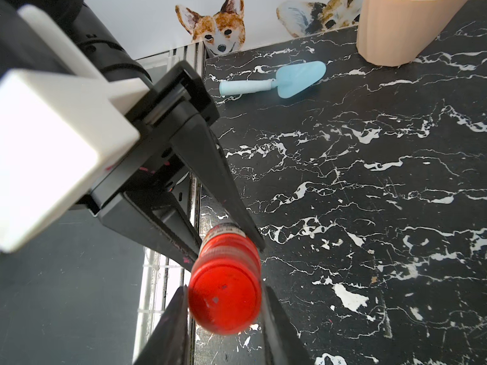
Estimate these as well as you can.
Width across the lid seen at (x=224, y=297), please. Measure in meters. 0.030 m
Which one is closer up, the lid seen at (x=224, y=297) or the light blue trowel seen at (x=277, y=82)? The lid sits closer.
